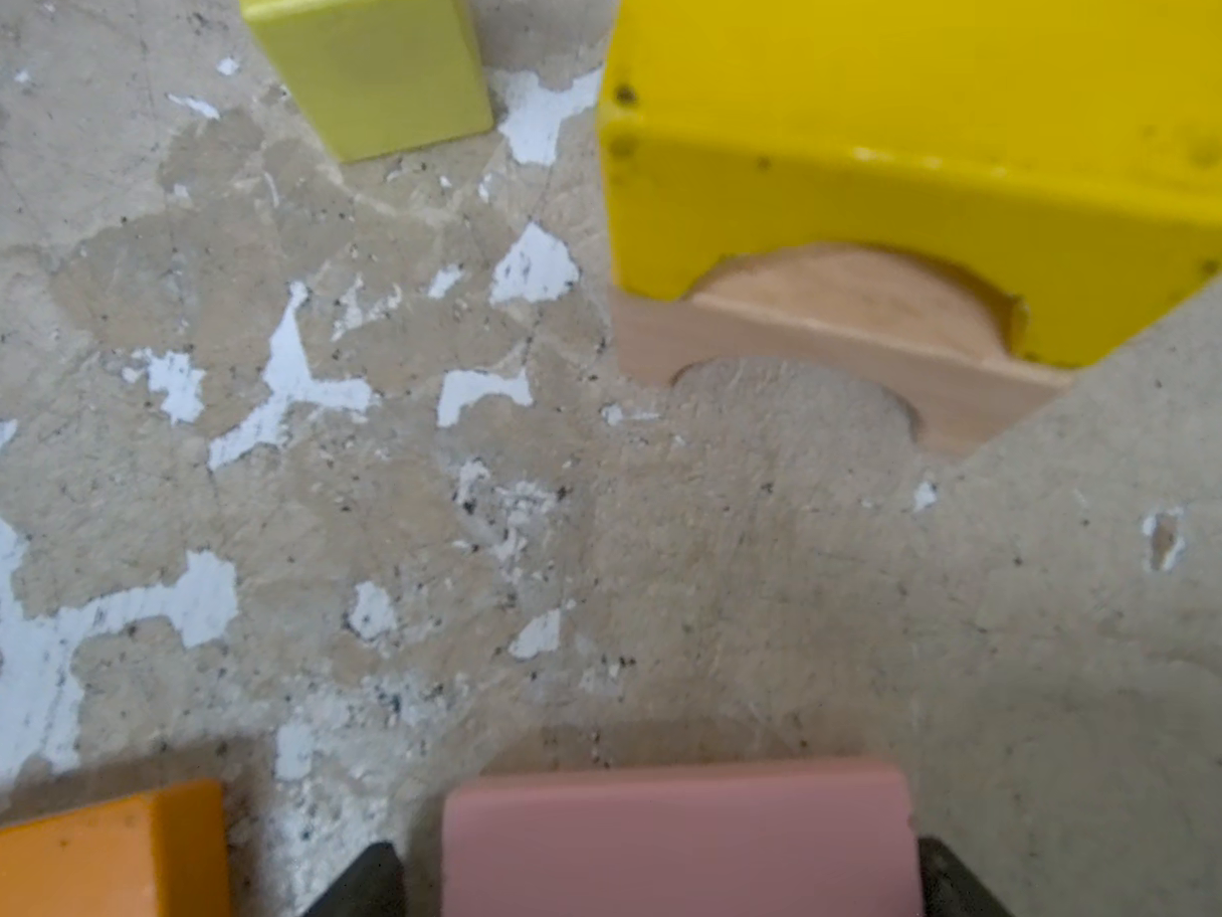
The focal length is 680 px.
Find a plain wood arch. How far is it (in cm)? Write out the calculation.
Location: (837, 327)
Endpoints: (681, 299), (1065, 388)
Span in the image = √((1065 − 681)² + (388 − 299)²) = 394 px
Actual span ≈ 4.8 cm
Depth = focal length × actual span / span in the image = 680 × 4.8 / 394 = 8.3 cm
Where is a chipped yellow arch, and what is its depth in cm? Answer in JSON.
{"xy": [941, 108], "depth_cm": 5.6}
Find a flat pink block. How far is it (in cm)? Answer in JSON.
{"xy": [686, 912], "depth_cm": 8.5}
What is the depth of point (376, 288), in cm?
11.9
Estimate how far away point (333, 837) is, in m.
0.101
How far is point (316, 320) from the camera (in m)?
0.117
